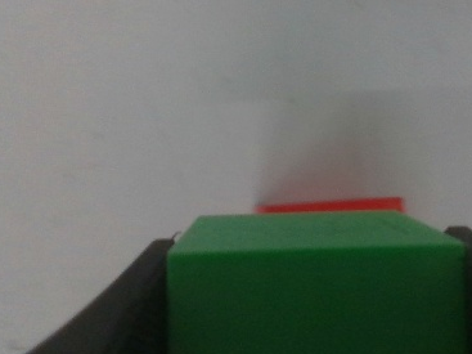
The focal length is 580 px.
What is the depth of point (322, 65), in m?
0.257
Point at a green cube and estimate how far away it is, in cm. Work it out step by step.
Location: (323, 285)
Edges: (167, 285), (462, 285)
Size in pixels = 462 - 167 = 295 px
Physical size ≈ 5.2 cm
Depth = focal length · physical size / size in pixels = 580 · 5.2 / 295 = 10.2 cm
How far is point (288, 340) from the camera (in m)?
0.098
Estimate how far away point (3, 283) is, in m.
0.230
